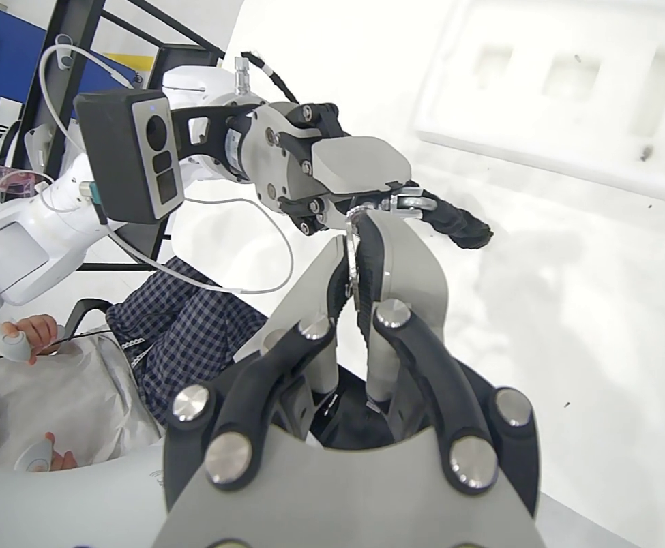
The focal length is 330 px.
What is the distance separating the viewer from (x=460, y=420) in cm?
6.3

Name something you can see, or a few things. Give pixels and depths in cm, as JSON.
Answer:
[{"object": "key", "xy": [352, 251], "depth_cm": 11.7}, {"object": "lock", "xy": [408, 202], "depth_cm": 16.8}]

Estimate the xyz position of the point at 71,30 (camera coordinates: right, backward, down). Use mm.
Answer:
(-711, -810, -649)

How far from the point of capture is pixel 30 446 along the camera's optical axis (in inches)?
27.34

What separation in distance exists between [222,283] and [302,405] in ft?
1.988

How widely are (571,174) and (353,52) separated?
0.383m

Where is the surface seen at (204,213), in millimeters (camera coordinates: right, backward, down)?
(-270, -690, -125)

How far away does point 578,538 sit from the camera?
0.831 metres

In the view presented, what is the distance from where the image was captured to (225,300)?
772mm

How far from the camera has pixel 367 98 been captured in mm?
477

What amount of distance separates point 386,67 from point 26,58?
6.396 feet

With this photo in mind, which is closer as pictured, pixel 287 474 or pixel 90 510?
pixel 287 474

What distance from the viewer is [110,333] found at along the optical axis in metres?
0.913

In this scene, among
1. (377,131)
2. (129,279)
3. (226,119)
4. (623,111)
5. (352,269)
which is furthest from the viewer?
(129,279)

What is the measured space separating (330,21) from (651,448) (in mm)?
735

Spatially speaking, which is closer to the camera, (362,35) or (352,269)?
(352,269)

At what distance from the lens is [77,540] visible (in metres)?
0.273

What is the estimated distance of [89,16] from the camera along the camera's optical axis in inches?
29.18
